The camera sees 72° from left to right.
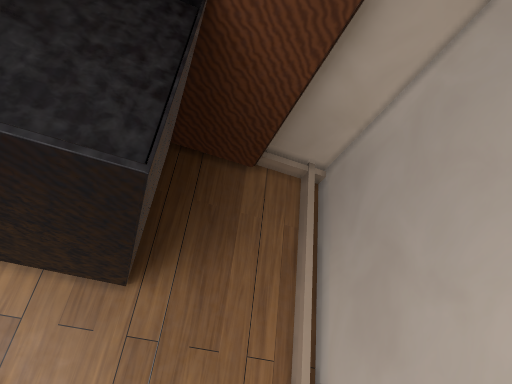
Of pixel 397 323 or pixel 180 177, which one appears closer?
pixel 397 323

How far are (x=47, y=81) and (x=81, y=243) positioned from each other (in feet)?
1.704

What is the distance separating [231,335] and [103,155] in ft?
3.700

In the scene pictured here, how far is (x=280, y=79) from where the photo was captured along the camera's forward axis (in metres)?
1.481

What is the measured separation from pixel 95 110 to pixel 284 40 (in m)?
0.773

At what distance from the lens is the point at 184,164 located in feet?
6.275

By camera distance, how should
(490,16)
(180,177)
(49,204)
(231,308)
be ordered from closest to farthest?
(49,204) < (490,16) < (231,308) < (180,177)

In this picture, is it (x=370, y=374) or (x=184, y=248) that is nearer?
(x=370, y=374)

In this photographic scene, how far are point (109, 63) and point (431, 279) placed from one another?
116.3 cm

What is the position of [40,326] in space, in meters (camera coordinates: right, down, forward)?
(-0.821, 0.512, 1.345)

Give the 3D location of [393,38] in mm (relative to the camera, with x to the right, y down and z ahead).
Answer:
(541, -604, 1389)

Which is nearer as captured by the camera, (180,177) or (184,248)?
(184,248)

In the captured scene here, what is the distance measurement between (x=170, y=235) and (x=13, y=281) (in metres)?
0.639

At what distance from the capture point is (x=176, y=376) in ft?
4.677

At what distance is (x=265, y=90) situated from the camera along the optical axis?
60.60 inches

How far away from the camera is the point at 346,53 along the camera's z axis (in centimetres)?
146.8

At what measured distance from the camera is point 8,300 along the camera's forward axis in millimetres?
1348

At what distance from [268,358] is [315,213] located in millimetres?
841

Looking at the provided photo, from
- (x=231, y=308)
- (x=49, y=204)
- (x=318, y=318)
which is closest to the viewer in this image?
(x=49, y=204)

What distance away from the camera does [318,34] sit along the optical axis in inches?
50.81

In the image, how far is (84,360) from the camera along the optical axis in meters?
1.343

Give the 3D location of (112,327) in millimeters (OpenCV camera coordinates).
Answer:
(-580, 548, 1428)

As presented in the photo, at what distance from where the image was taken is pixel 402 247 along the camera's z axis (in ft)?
4.293
